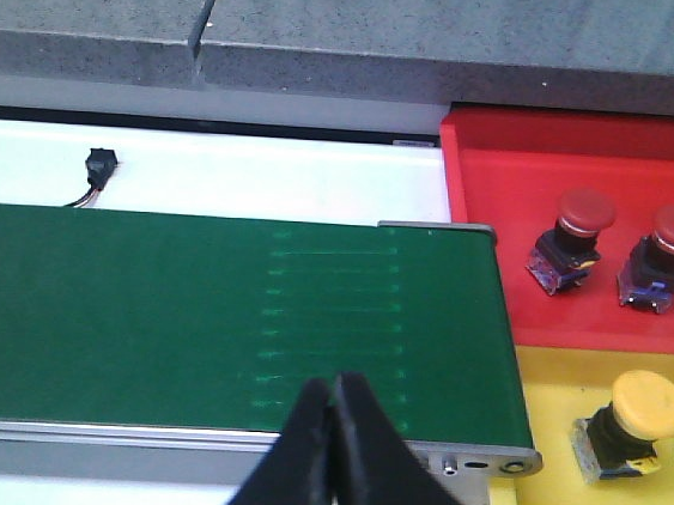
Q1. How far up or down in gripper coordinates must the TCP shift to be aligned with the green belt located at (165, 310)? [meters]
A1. Down 0.075 m.

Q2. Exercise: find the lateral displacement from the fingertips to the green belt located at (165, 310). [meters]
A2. Left 0.098 m.

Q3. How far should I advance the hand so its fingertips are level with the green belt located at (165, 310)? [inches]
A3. Approx. 8.3 in.

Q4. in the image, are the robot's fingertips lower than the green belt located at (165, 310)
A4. Yes.

